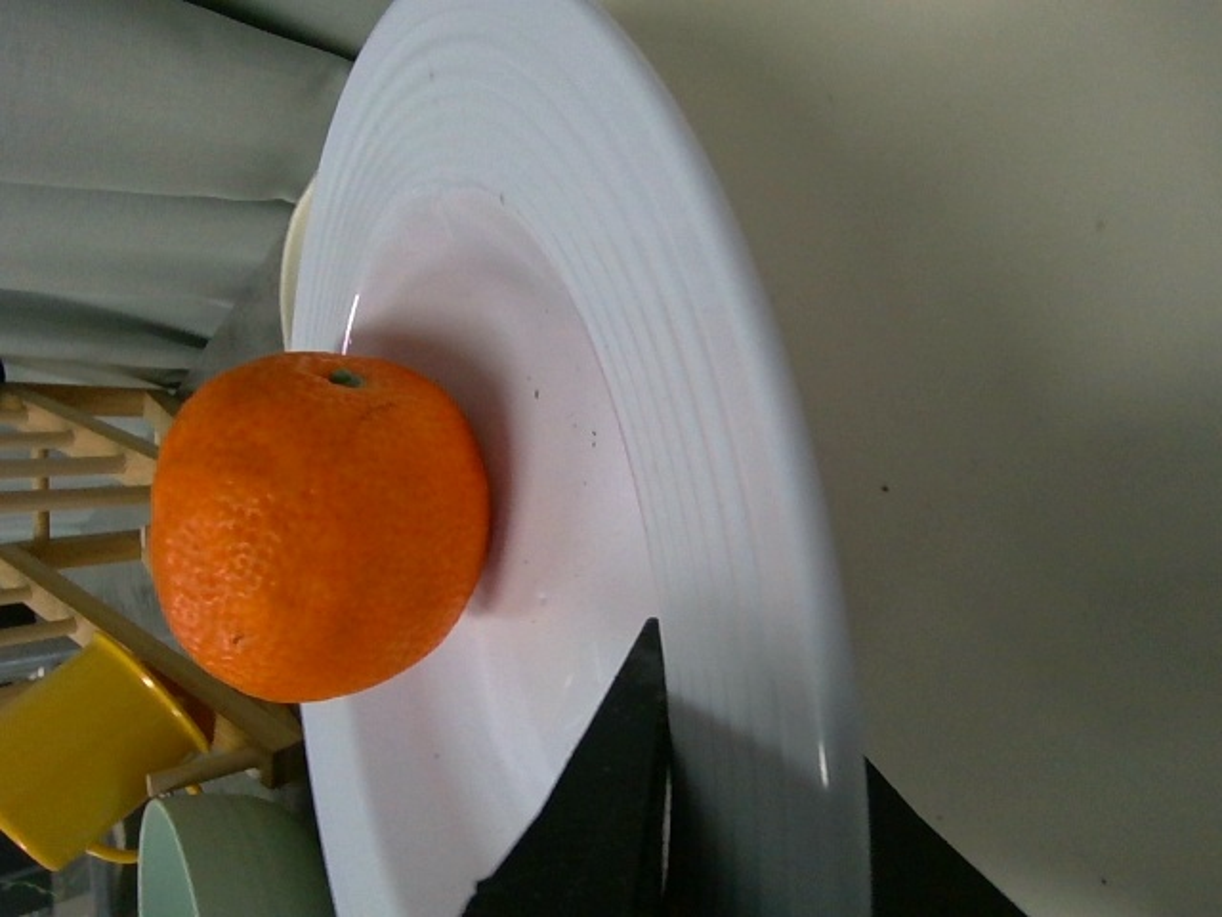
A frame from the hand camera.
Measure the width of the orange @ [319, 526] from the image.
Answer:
64 millimeters.
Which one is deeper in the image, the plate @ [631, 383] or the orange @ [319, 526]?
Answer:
The orange.
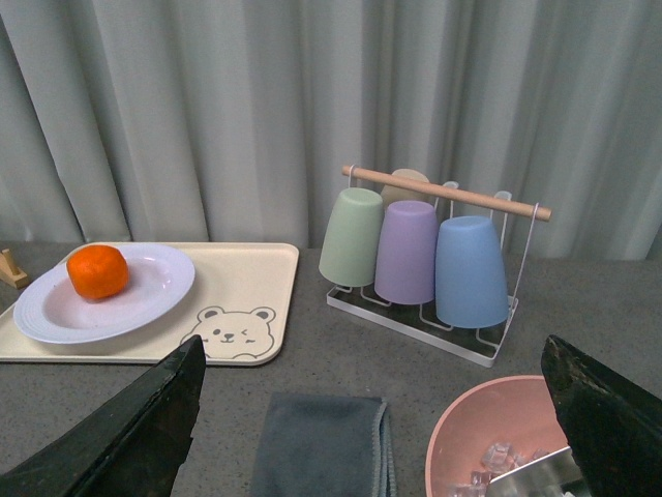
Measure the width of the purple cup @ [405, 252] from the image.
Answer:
63 millimeters.
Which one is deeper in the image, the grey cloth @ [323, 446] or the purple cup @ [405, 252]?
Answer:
The purple cup.
